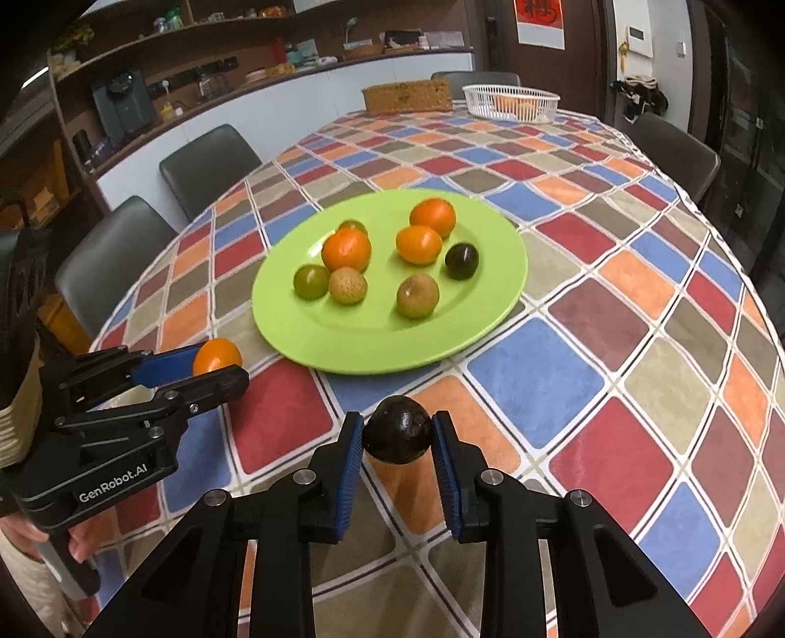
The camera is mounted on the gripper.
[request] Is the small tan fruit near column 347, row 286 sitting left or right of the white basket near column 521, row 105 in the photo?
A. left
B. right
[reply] A. left
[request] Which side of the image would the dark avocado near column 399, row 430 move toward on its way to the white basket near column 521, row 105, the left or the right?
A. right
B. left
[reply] A. right
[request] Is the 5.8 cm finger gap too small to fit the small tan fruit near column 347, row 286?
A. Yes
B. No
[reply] B. No
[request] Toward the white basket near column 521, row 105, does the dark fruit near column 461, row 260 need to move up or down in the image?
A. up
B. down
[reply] A. up
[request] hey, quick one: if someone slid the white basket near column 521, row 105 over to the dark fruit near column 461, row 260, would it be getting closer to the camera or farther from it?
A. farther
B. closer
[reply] B. closer
